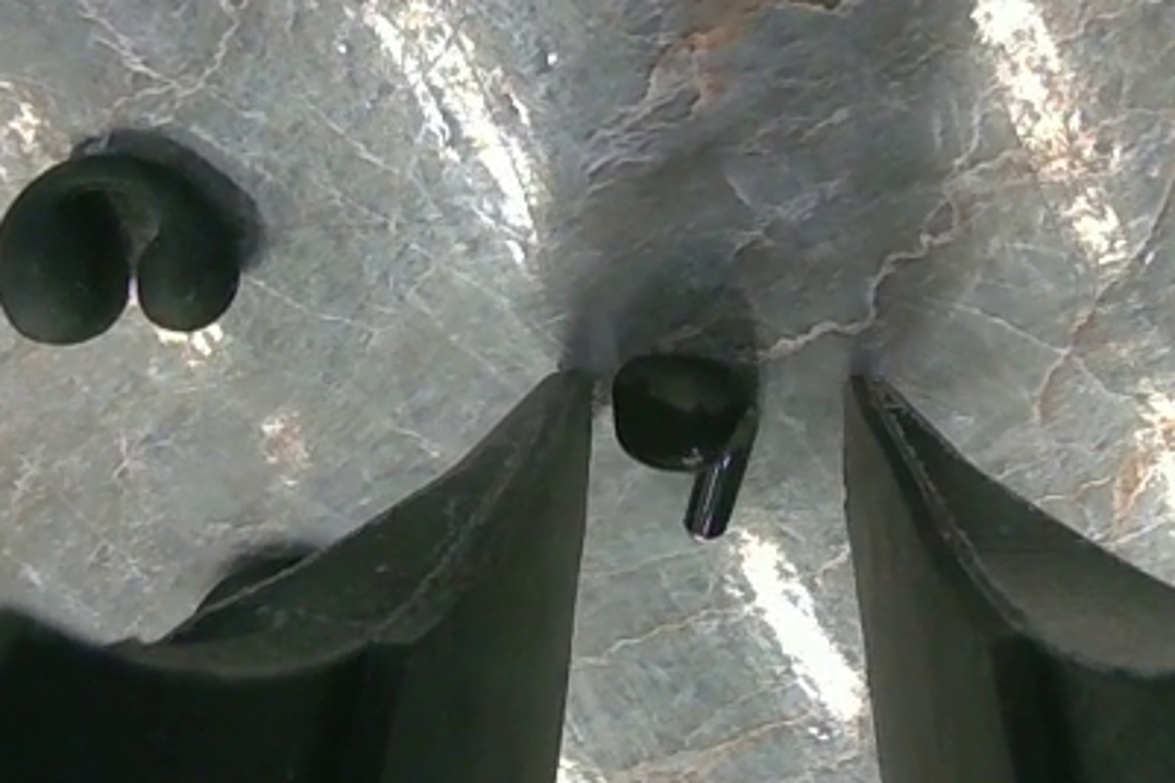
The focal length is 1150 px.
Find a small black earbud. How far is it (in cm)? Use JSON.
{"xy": [112, 212], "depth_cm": 13.7}
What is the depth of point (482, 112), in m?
0.134
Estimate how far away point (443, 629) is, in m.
0.072
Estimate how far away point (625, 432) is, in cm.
14.5
